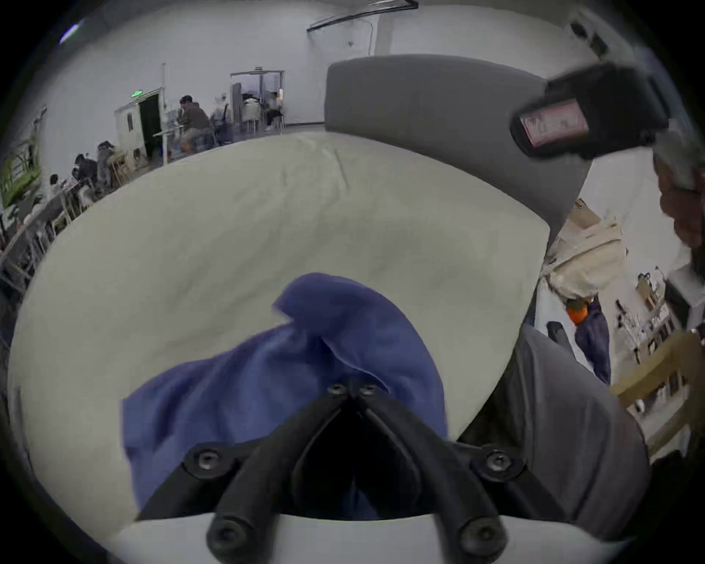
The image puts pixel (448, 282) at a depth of 24.1 cm.
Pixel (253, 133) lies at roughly 449.5 cm from the camera.
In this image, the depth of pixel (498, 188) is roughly 61.0 cm.
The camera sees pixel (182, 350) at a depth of 14.8 cm.
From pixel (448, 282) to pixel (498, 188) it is 66.3 cm.
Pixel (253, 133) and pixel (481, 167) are 633.2 cm apart.
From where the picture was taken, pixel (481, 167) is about 62.1 cm away.
